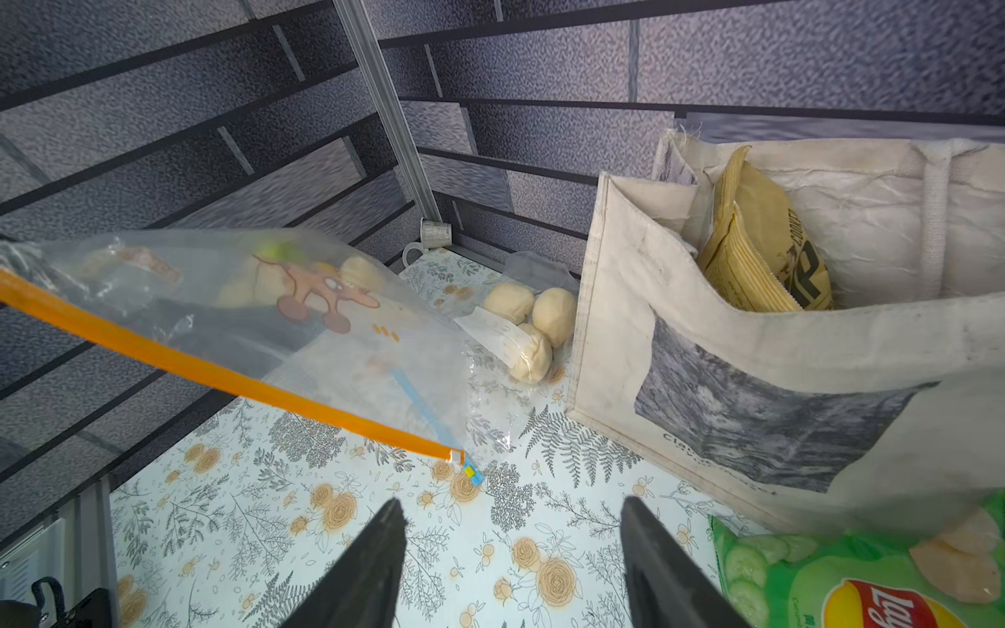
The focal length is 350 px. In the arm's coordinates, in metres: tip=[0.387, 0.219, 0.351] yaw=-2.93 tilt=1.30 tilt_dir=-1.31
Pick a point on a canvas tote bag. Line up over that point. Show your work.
Canvas tote bag: at (832, 419)
Going straight down, the gripper lands: below the picture
Offset right in the picture ≈ 0.201 m
Offset up in the picture ≈ 0.102 m
Picture right, in the arm's axes = (cos(yaw), sin(yaw)) = (cos(-2.93), sin(-2.93)) = (-0.978, -0.210)
Picture up, in the arm's axes = (-sin(yaw), cos(yaw)) = (0.210, -0.978)
Move = offset right · picture right + offset up · picture up = 0.201 · (-0.978, -0.210) + 0.102 · (0.210, -0.978) = (-0.175, -0.142) m
Target = tip + move = (0.387, 0.219) + (-0.175, -0.142) = (0.212, 0.077) m
Distance to move = √((-0.175)² + (-0.142)²) = 0.225 m
Lined up before moving (within 0.02 m)? 0.225 ≥ 0.02, so no
